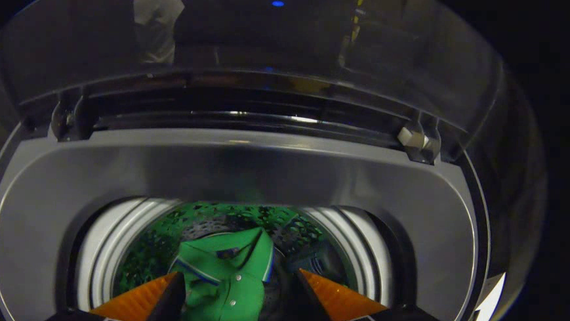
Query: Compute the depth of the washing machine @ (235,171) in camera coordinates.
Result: Roughly 11.3 centimetres.
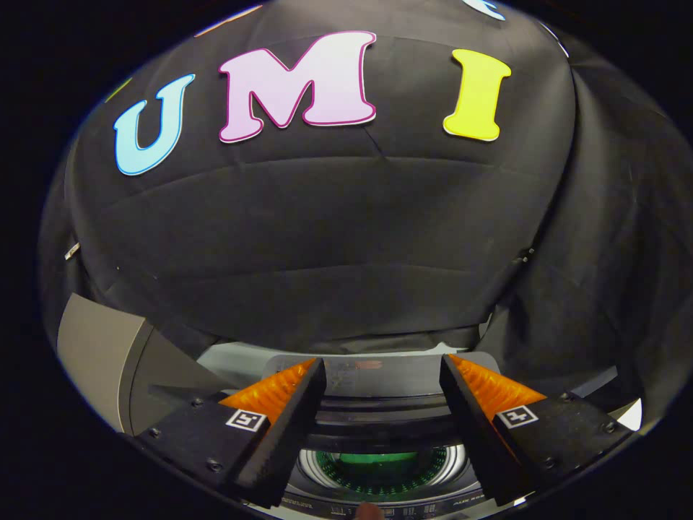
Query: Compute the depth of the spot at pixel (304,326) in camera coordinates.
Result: Roughly 88.6 centimetres.
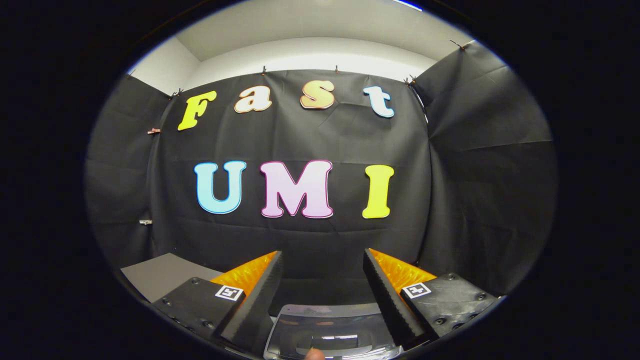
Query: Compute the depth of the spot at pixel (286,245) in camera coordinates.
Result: Roughly 74.6 centimetres.
